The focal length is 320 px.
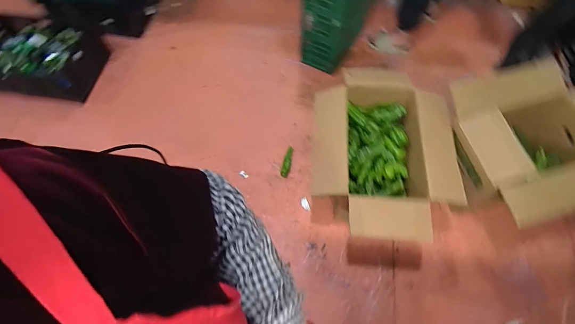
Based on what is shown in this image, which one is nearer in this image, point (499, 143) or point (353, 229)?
point (353, 229)

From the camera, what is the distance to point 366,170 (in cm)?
141.6

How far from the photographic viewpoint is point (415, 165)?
1413mm

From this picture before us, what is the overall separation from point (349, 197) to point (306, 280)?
1.640ft

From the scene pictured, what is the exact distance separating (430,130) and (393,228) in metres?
0.55

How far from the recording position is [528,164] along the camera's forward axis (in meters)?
1.21

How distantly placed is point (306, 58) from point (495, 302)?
1.70m

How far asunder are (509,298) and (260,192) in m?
1.18

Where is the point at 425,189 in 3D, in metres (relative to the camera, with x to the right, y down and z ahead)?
(0.582, 0.115, 1.331)

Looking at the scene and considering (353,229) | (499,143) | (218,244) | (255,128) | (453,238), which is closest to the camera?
(218,244)

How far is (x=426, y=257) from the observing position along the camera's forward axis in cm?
146.5

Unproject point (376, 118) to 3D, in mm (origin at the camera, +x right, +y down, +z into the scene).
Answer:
(425, -208, 1516)

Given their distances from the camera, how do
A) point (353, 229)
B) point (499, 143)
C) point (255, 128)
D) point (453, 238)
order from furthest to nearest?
1. point (255, 128)
2. point (453, 238)
3. point (499, 143)
4. point (353, 229)

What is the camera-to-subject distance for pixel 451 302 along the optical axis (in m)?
1.36

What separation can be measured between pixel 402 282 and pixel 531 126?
0.98 meters

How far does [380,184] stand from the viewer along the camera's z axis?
1.41 metres

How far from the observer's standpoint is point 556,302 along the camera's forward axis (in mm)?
1310

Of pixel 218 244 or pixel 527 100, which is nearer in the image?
pixel 218 244

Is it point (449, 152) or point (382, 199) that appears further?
point (449, 152)

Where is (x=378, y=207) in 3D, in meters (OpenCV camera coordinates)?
(0.330, 0.165, 1.144)

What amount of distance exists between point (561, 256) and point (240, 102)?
1.90 metres

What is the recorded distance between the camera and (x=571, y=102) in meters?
1.51

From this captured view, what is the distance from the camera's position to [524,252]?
1437 millimetres
